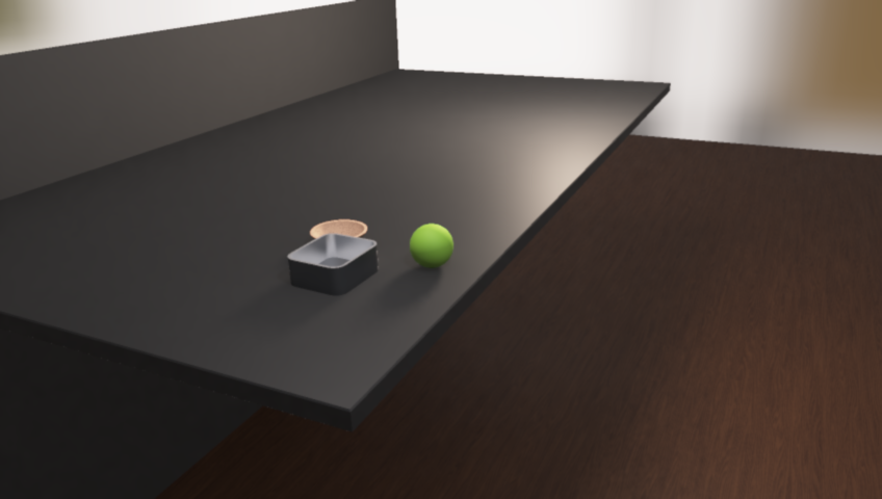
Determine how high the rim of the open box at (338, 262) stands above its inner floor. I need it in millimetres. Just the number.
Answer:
39
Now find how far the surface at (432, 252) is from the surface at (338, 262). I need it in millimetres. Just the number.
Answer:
158
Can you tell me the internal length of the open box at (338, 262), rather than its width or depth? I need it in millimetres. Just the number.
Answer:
102
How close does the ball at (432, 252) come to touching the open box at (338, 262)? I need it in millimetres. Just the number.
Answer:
49
